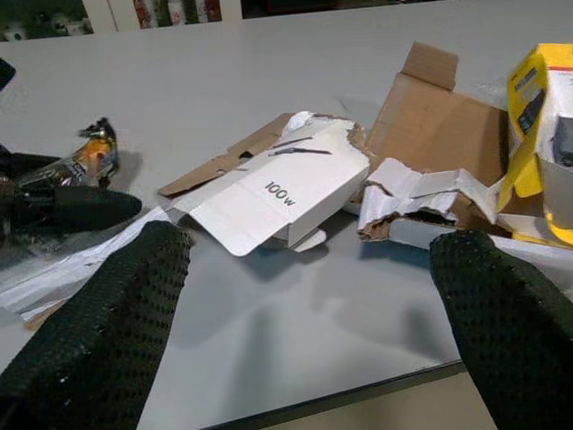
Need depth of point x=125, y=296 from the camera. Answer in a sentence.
That's 65 millimetres.
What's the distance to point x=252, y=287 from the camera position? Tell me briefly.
Around 203 millimetres.
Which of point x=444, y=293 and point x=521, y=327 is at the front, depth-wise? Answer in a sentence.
Point x=521, y=327 is nearer.
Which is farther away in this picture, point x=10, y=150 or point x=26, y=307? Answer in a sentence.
It would be point x=10, y=150.
